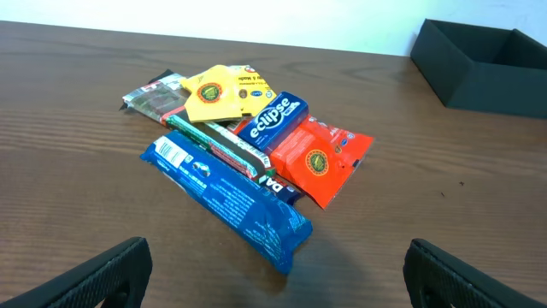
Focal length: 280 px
A gripper sweeps horizontally across the image from the right edge to the left edge. Which does it pass first, the red packet @ (316, 158) or the yellow packet @ (224, 92)?

The red packet

If the robot collected items in top-down order as shown in the photo, which of the yellow packet @ (224, 92) or the red packet @ (316, 158) would be collected earlier?

The yellow packet

If the yellow packet @ (224, 92) were packed so it is in the same image column as the red packet @ (316, 158), would that mean pushing it right?

Yes

If this photo were rotated 180 degrees, which would then sit nearer the top edge, the yellow packet @ (224, 92) or the red packet @ (316, 158)?

The red packet

